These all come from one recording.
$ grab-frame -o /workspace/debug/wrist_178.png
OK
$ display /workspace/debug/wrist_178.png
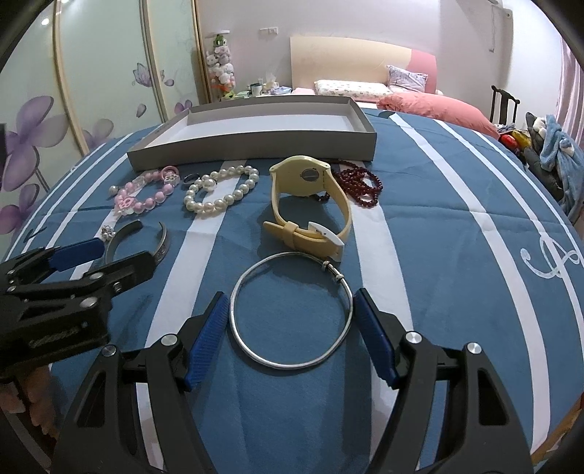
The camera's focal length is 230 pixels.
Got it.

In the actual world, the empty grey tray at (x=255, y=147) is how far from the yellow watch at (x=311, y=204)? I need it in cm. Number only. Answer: 10.0
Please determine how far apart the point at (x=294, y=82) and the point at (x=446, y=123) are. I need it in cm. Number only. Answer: 187.3
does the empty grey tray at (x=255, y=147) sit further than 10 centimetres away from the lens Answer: Yes
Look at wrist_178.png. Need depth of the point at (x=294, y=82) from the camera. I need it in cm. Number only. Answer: 178.1
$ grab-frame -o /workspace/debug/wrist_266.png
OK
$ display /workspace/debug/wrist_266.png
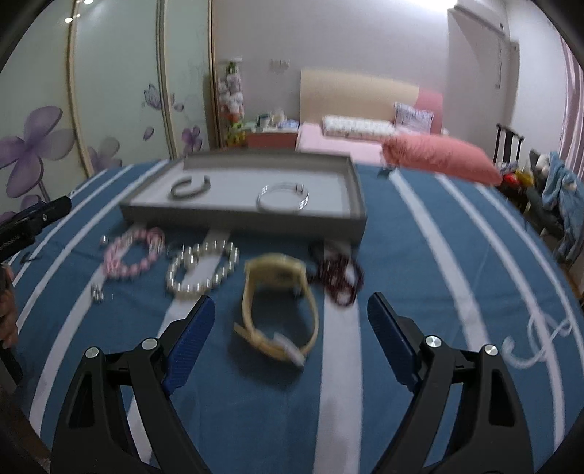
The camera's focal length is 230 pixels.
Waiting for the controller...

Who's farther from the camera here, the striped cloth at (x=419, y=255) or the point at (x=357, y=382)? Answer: striped cloth at (x=419, y=255)
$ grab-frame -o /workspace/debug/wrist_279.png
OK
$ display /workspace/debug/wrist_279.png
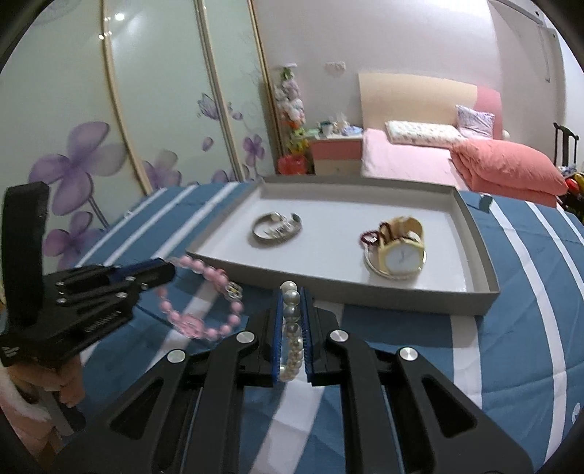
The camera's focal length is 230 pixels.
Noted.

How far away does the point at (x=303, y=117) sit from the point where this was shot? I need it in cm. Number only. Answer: 191.6
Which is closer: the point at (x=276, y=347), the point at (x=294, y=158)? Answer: point at (x=276, y=347)
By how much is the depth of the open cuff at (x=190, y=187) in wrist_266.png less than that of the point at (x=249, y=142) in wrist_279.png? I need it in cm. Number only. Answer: 137.7
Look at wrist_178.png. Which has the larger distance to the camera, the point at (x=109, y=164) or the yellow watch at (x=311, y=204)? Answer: point at (x=109, y=164)
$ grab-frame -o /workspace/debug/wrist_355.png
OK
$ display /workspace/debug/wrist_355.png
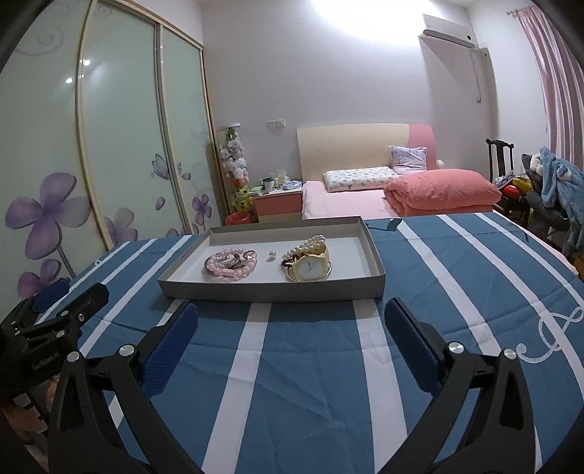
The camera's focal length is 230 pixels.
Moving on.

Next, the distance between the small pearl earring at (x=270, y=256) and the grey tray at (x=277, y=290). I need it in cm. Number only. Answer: 13.1
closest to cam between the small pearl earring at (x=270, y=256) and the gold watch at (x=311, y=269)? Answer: gold watch
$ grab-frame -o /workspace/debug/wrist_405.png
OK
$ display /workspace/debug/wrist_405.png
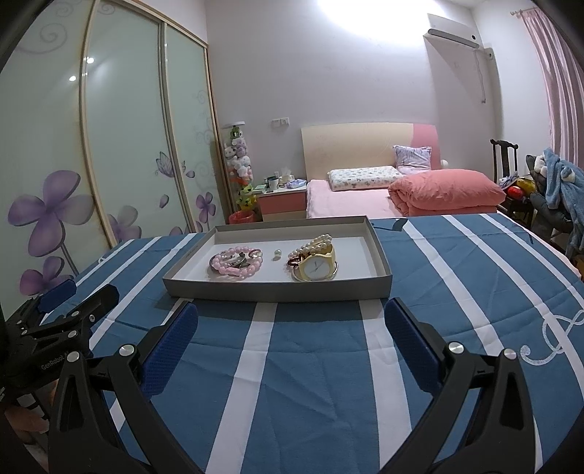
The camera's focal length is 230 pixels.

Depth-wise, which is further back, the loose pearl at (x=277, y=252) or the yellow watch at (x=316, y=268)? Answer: loose pearl
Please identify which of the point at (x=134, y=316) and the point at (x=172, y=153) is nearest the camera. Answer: point at (x=134, y=316)
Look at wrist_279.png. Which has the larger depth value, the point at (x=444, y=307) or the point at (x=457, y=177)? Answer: point at (x=457, y=177)
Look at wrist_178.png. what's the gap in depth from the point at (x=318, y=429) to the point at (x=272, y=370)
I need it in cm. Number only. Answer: 2.3
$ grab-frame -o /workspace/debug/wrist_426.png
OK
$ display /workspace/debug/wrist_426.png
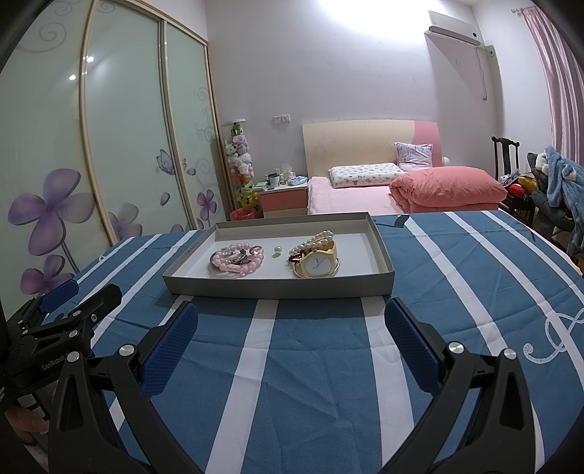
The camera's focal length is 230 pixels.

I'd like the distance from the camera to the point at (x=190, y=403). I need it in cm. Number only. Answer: 15.1
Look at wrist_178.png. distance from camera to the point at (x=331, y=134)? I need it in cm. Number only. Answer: 21.3
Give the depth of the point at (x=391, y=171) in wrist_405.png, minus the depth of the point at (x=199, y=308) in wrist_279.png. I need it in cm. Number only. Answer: 163.0
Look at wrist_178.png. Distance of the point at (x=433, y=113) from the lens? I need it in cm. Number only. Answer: 87.5
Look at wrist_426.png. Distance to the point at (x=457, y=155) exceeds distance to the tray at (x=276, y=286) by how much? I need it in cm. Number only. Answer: 169.0
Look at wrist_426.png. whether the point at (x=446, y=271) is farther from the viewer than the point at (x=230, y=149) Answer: No
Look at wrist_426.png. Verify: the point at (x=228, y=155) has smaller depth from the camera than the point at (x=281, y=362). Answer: No
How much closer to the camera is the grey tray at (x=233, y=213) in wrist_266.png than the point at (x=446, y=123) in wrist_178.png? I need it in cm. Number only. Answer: 16.1
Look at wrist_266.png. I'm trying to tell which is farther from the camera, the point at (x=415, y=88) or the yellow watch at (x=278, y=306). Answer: point at (x=415, y=88)
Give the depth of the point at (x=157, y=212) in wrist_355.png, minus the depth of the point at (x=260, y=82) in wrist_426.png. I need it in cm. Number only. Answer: -60.5
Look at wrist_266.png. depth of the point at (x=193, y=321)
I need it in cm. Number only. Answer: 8.6
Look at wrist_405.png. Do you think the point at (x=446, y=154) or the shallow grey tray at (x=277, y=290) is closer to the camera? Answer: shallow grey tray at (x=277, y=290)
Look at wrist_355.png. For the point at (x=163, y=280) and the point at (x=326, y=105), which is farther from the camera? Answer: point at (x=326, y=105)
